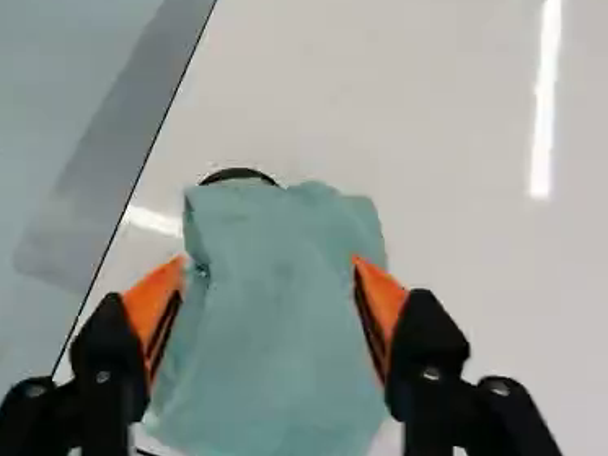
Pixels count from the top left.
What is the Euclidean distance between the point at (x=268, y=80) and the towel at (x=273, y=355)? approximately 0.257 metres
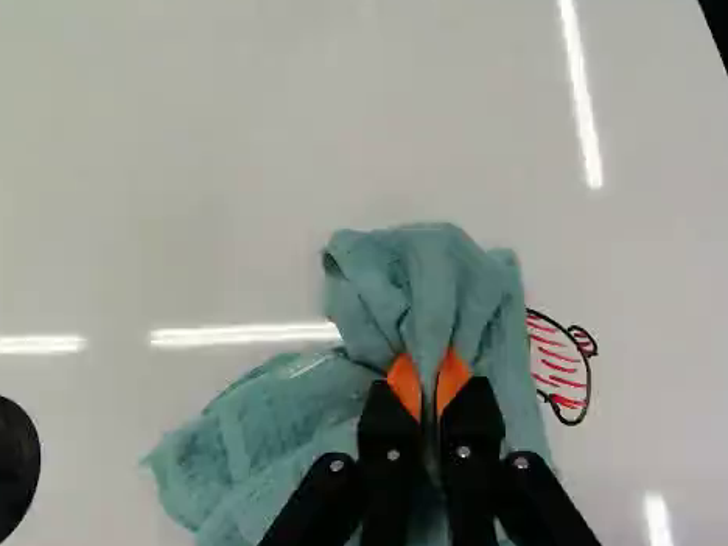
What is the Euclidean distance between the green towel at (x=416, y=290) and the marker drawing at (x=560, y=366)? approximately 0.094 metres
